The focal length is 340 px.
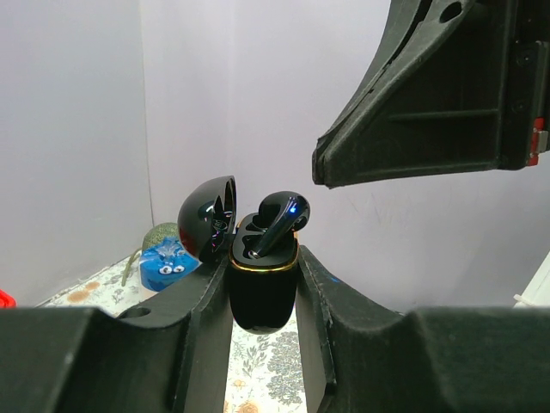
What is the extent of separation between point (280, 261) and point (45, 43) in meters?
0.71

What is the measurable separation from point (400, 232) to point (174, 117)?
22.90 inches

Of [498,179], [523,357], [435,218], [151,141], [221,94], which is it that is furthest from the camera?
[151,141]

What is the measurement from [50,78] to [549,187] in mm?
914

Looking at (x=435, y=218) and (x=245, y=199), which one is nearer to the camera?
(x=435, y=218)

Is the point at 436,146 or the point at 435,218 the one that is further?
the point at 435,218

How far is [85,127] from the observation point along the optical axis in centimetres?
70.6

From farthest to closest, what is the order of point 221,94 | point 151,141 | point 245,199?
point 151,141
point 245,199
point 221,94

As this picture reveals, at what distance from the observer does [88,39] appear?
2.203ft

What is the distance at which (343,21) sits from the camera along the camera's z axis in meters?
0.60

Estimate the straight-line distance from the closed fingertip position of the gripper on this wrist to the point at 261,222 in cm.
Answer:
2.4

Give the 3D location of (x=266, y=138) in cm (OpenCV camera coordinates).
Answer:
(-0.3, -15.6, 73.6)

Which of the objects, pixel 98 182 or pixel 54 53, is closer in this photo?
pixel 54 53

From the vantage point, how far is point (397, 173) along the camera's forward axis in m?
0.14

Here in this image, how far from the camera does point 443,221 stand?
65.0 cm

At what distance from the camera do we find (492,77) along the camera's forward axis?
0.14 m

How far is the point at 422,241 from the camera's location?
2.225 ft

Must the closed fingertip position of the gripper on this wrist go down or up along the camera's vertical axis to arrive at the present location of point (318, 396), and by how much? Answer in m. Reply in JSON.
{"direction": "down", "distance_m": 0.023}

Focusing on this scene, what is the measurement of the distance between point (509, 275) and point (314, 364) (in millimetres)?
728

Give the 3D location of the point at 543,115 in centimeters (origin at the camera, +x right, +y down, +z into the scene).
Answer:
(11.5, -3.9, 13.9)

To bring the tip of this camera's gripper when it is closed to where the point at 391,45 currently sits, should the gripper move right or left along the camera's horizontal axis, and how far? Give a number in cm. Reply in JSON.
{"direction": "right", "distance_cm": 5.5}

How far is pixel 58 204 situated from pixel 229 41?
48.7cm

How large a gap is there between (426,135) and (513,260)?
2.104ft

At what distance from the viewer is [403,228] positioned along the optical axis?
2.244 ft

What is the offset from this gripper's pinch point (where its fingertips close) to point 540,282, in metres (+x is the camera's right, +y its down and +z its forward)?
(0.313, 0.066, 0.232)

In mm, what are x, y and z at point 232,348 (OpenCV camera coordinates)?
(-62, 239, 578)

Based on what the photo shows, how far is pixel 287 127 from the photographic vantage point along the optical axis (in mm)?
711
